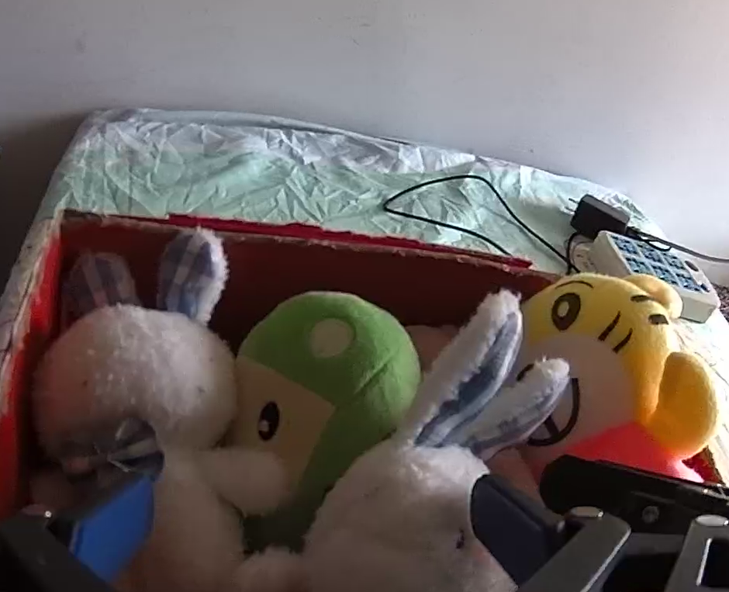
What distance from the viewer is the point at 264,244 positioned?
248 millimetres

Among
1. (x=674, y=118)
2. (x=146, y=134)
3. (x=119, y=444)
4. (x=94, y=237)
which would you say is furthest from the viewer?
(x=674, y=118)

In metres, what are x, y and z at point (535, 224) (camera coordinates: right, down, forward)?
(0.196, -0.083, 0.641)

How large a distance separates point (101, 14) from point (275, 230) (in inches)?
17.34

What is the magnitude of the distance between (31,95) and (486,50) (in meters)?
0.525

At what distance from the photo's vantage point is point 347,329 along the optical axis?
202 mm

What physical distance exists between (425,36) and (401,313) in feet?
1.481

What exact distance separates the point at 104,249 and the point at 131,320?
64mm

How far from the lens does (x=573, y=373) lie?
0.770 feet

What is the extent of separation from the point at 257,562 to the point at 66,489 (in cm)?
7.7

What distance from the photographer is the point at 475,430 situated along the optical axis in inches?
6.08

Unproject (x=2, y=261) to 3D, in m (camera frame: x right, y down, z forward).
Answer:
(-0.476, -0.054, 0.658)

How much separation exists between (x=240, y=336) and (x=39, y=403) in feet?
0.372

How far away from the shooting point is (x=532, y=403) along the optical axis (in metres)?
0.159

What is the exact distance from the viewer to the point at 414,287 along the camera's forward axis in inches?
10.94

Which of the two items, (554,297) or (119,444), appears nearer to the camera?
(119,444)

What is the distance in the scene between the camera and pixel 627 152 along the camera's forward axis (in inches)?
30.56

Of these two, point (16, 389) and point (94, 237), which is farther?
point (94, 237)

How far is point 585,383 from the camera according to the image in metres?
0.231

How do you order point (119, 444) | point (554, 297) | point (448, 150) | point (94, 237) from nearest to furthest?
point (119, 444)
point (94, 237)
point (554, 297)
point (448, 150)

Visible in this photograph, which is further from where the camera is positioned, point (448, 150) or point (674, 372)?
point (448, 150)

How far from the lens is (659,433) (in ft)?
0.694

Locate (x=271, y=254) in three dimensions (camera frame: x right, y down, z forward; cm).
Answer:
(-4.0, -1.9, 25.1)
